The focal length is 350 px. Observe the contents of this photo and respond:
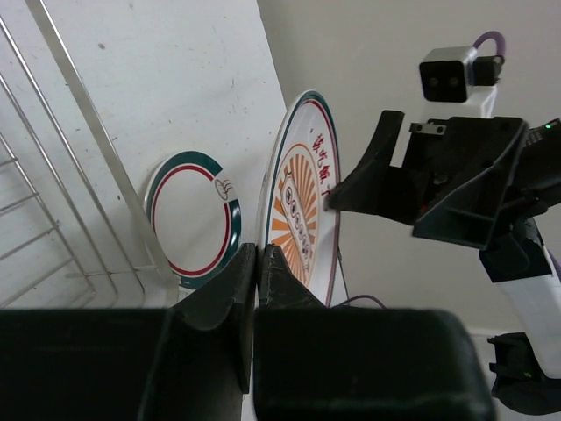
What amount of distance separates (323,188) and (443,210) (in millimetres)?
86

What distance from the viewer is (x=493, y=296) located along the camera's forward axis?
798 mm

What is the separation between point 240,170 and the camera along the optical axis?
0.559 meters

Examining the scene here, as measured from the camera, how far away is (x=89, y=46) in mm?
342

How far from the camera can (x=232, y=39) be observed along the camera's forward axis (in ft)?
1.843

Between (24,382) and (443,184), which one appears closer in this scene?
(24,382)

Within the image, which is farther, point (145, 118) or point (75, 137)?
point (145, 118)

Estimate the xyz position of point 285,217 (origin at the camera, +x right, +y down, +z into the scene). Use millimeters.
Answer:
(6, 2, 191)

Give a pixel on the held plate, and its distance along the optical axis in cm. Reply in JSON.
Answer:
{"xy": [299, 206], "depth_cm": 21.6}

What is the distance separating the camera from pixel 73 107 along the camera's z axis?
1.061 ft

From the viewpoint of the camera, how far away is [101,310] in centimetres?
3.4

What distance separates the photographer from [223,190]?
0.505 metres

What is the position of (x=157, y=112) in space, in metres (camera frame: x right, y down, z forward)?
(-0.141, -0.122, 0.414)

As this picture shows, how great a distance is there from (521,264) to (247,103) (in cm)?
45.4

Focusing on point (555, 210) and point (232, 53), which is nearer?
point (232, 53)

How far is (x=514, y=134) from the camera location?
0.247 metres

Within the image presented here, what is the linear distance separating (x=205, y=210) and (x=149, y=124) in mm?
136
